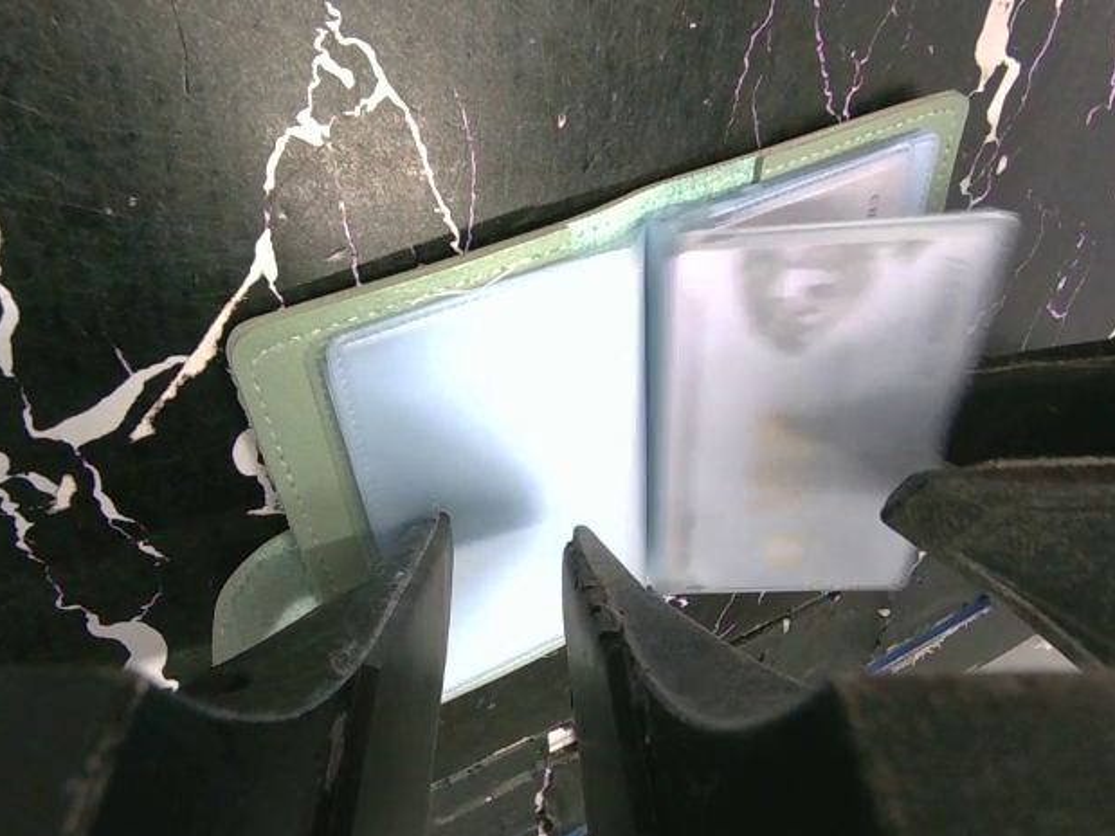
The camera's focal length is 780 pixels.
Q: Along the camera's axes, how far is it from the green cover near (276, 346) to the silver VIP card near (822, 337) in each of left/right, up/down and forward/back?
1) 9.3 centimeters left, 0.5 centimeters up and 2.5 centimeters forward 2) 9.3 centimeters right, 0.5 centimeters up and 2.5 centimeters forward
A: 2)
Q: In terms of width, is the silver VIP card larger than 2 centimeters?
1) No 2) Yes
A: 2)
